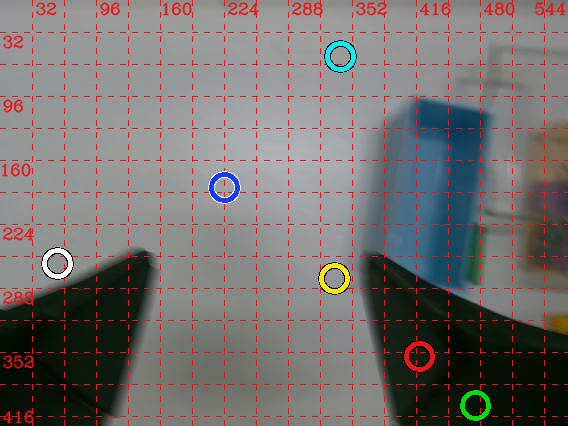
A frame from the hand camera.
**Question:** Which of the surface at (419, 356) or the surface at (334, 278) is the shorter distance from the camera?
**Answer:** the surface at (419, 356)

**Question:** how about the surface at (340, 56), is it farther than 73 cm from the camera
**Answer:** no

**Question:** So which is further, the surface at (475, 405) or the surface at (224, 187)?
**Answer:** the surface at (224, 187)

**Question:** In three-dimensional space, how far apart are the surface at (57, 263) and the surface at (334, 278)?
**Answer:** approximately 28.3 cm

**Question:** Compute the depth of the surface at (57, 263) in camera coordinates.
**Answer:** approximately 37.5 cm

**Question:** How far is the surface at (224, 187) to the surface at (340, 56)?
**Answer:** approximately 18.8 cm

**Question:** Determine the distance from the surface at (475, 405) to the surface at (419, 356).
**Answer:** approximately 2.5 cm

